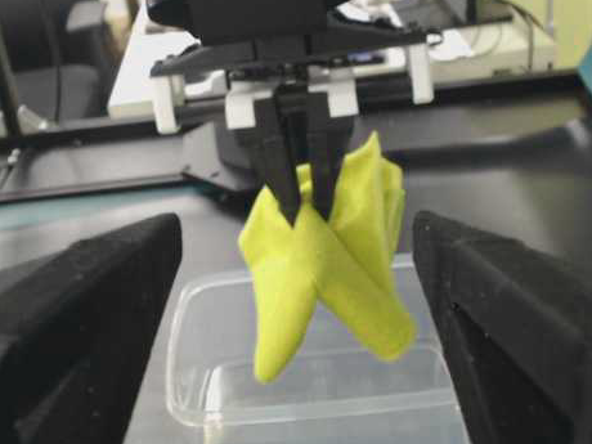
What depth would a depth sensor at the camera report for pixel [371, 179]? I need it in inches. Roughly is fine. Write numbers in words.
Answer:
seventeen inches
Compute the norm of the vector from pixel [153, 35] to pixel [342, 62]. I need it in inches. Roughly is fine. Write numbers in words.
Answer:
forty inches
Would you say pixel [153, 35] or pixel [335, 200] is farther from the camera?
Answer:
pixel [153, 35]
What is the distance between pixel [330, 52] and pixel [335, 200], measured point to point? I need it in inches. Roughly is fine. Write numbers in words.
Answer:
three inches
Estimate how far from the lens pixel [342, 62] is. I need it in inches. Roughly is fine. Write numbers in words.
Answer:
seventeen inches
